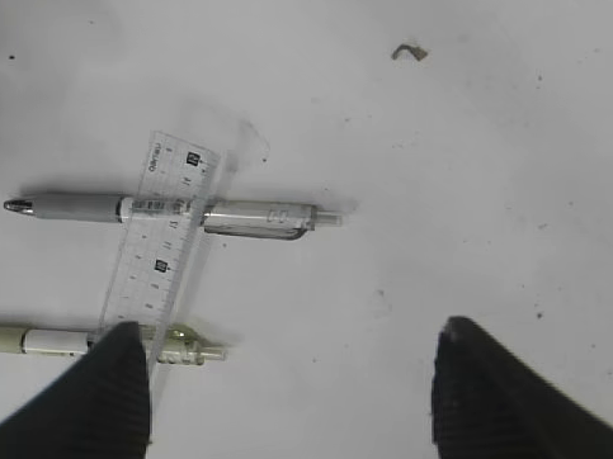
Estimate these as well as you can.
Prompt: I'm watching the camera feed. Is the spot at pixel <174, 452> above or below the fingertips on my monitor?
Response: below

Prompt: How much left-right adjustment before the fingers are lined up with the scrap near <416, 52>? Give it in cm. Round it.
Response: 5 right

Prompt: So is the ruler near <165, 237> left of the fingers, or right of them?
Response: left

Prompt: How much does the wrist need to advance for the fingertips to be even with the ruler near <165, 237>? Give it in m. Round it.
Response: 0.14

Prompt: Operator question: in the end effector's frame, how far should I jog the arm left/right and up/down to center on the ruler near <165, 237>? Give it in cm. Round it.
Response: 5 left / 5 down

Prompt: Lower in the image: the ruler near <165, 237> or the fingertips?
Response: the fingertips

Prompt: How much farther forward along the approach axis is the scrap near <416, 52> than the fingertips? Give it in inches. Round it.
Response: 6

